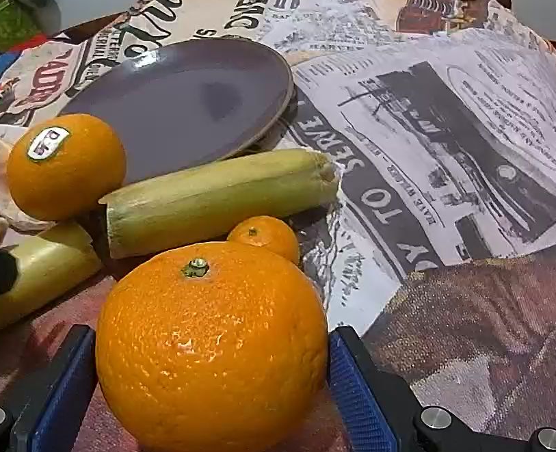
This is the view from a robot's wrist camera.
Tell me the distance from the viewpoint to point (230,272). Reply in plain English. 4.2 in.
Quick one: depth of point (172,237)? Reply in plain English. That's 7.5 in.
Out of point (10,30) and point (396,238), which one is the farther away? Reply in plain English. It's point (10,30).
